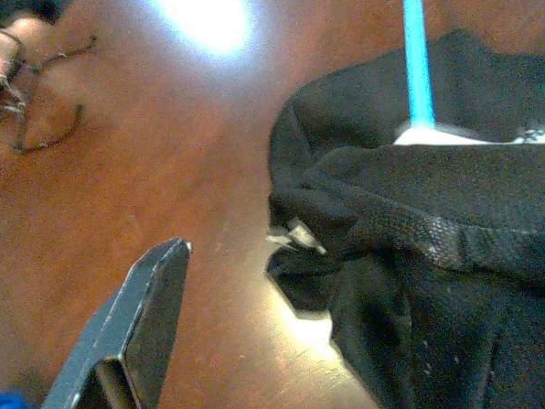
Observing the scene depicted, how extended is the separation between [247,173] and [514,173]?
0.216 meters

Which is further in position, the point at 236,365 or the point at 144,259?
the point at 236,365

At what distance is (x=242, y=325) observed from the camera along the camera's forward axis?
0.795 feet

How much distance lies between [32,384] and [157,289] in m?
0.303

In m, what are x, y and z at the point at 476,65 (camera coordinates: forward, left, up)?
(0.230, -0.127, 0.086)

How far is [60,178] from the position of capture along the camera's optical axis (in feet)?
1.170

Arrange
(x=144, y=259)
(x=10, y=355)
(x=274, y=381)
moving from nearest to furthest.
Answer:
(x=144, y=259) < (x=274, y=381) < (x=10, y=355)

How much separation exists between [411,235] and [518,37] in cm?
23.1

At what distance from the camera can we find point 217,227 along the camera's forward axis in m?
0.273

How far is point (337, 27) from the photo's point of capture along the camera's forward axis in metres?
0.290

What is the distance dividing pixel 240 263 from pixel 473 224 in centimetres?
19.8

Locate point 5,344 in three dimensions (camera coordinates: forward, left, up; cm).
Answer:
(31.9, 23.3, -12.2)

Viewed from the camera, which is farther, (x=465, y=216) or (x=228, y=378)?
(x=228, y=378)

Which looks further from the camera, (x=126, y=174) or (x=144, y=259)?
(x=126, y=174)

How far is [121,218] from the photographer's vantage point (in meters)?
0.313

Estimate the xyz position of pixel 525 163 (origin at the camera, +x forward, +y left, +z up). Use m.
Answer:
(0.077, -0.052, 0.009)

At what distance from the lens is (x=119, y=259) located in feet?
0.985

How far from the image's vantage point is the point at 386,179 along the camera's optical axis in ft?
0.322

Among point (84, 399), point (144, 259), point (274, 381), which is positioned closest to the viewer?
point (84, 399)

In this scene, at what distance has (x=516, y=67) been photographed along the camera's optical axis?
8.70 inches

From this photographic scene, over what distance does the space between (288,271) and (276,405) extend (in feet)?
0.264

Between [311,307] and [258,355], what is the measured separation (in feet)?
0.152

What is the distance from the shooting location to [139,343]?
72mm
